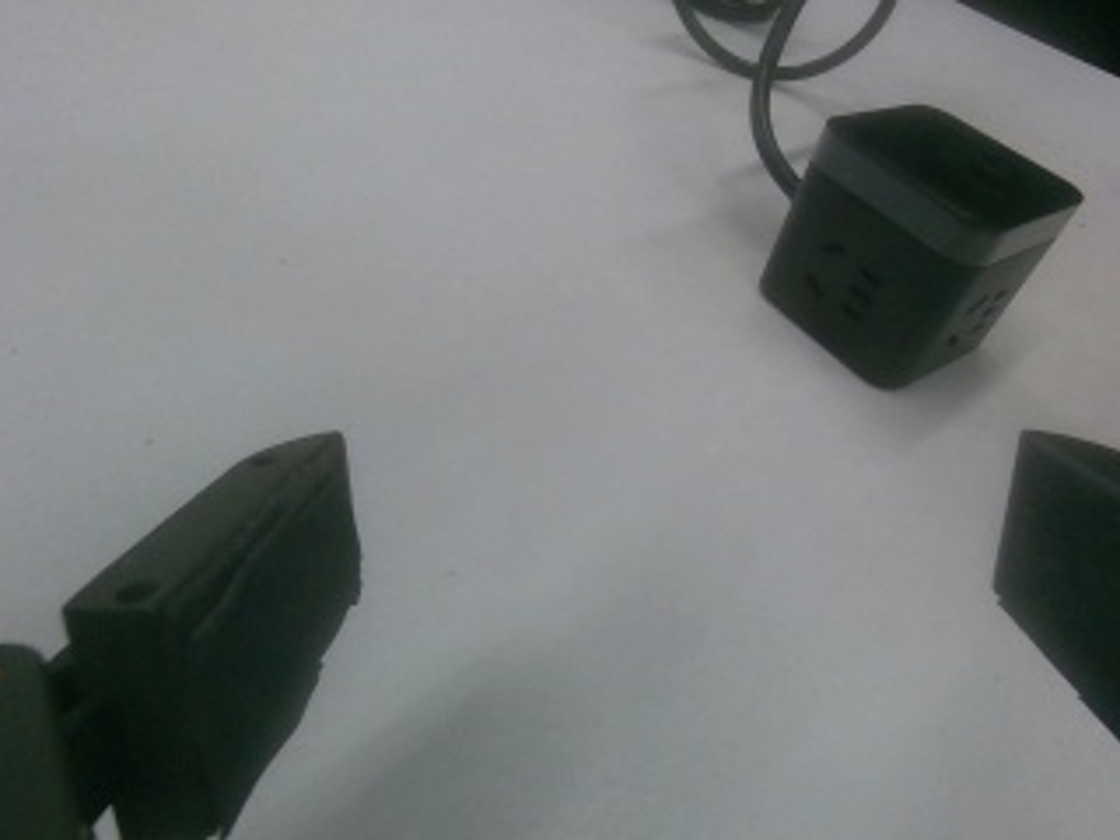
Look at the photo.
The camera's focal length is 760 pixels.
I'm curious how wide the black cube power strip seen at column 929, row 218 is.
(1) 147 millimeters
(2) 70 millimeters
2
